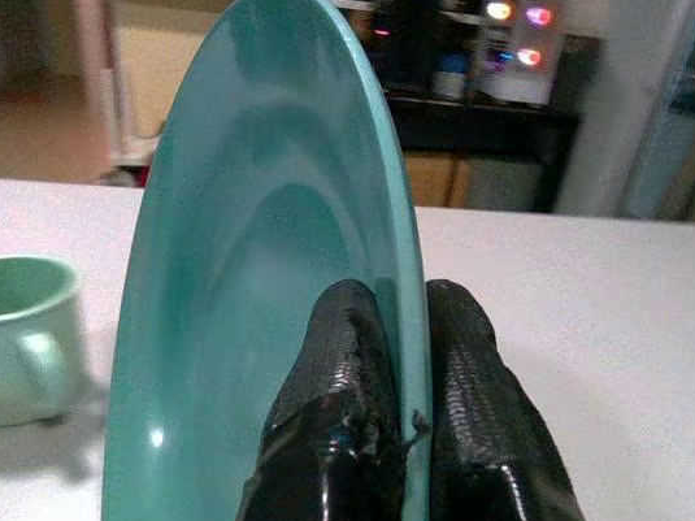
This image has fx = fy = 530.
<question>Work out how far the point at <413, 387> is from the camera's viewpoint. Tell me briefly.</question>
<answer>I'd say 65 millimeters.</answer>
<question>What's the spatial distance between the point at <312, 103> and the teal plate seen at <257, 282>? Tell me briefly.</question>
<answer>Around 66 millimeters.</answer>
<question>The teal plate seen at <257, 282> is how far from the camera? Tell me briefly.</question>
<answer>Approximately 168 millimeters.</answer>
